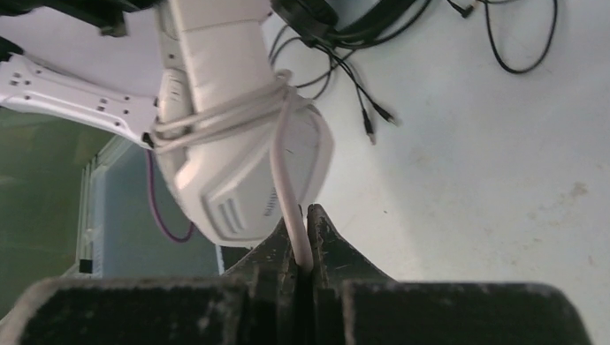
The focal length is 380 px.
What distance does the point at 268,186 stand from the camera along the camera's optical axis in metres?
0.215

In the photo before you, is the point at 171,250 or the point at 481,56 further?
the point at 171,250

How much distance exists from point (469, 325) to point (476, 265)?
0.345 meters

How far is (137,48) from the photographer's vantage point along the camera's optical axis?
739 millimetres

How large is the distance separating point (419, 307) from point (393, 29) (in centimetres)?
49.2

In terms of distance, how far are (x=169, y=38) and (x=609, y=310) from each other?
0.390 metres

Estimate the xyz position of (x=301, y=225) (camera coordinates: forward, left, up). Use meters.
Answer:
(0.113, 0.001, -0.016)

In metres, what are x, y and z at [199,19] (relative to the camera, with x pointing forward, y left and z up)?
(0.172, 0.048, 0.070)

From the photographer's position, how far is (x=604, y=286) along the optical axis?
0.917ft

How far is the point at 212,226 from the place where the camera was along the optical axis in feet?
0.731

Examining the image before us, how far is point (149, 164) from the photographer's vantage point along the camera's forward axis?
2.491 feet

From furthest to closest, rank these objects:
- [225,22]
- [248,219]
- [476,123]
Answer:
[476,123]
[248,219]
[225,22]

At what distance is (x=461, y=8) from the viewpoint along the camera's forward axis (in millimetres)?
422

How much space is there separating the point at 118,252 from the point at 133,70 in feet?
1.216

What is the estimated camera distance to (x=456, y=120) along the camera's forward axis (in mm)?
390

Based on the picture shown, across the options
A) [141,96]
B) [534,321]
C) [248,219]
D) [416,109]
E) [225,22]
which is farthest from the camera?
[141,96]

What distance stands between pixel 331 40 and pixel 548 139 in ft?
0.908

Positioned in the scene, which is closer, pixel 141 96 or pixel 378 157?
pixel 378 157

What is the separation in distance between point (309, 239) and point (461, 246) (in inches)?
11.47

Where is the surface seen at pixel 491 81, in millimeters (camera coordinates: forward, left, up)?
(377, -188, 91)

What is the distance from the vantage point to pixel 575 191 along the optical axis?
12.08 inches

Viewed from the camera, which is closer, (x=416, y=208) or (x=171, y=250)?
(x=416, y=208)

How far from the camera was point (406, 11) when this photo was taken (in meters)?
0.466
